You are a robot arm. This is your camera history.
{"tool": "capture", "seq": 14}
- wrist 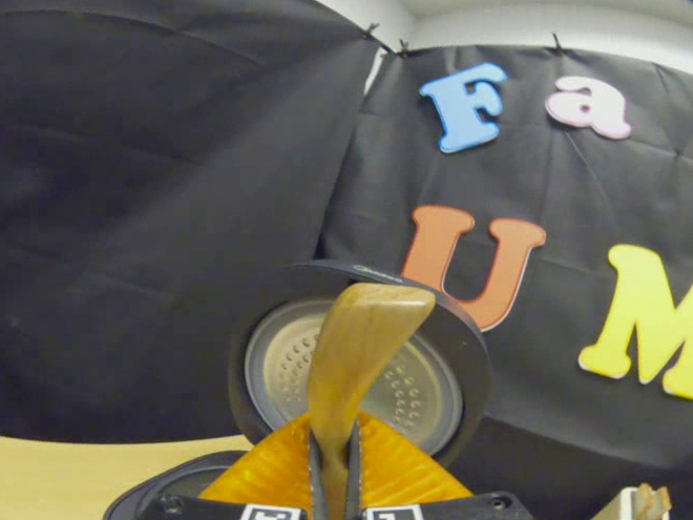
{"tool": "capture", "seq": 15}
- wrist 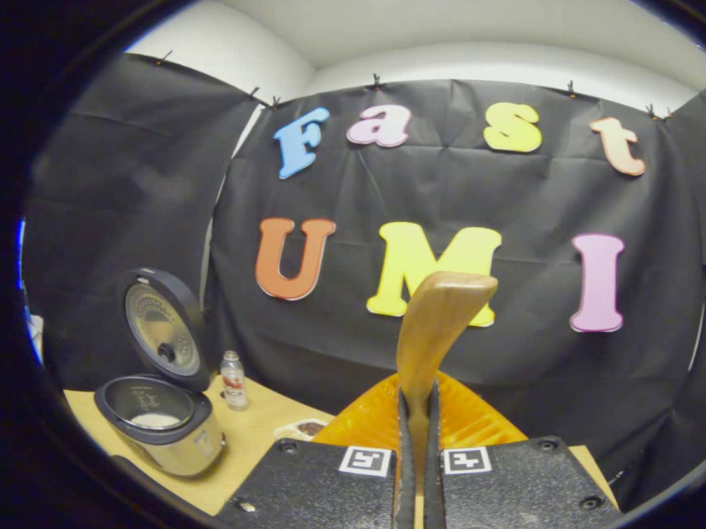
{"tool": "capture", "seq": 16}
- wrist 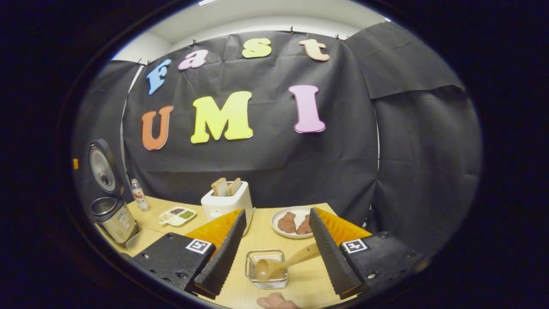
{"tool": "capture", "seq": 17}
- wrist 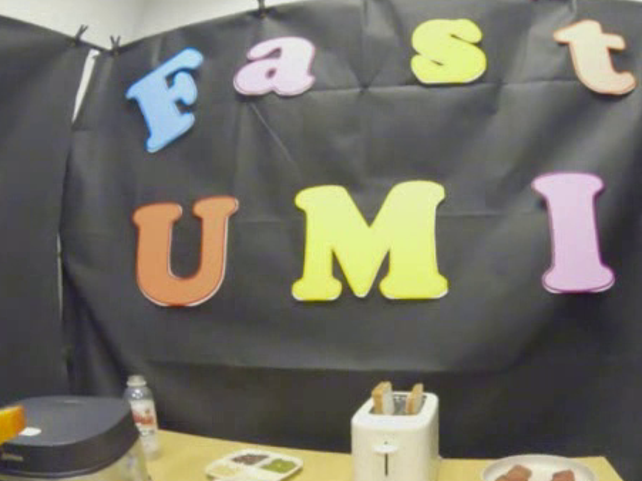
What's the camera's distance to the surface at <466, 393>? Depth: 0.881 m.
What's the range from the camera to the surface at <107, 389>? Maybe 1.127 m.
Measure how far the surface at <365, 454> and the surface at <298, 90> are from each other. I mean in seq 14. 0.942 m
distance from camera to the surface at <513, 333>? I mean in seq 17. Maybe 0.871 m.
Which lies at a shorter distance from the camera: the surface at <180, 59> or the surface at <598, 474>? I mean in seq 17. Should be the surface at <598, 474>.
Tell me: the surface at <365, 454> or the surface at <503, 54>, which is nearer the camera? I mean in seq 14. The surface at <365, 454> is closer to the camera.
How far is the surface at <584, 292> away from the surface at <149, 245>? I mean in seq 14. Estimated: 0.917 m.
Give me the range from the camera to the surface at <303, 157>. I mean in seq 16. Depth: 0.676 m.
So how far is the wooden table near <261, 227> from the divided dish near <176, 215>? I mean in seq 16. approx 0.383 m
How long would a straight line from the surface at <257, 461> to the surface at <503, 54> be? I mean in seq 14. Estimated: 1.175 m.
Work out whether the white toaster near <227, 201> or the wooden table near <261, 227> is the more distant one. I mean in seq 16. The wooden table, by depth.
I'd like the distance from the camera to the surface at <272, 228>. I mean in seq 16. Somewhere near 0.419 m.
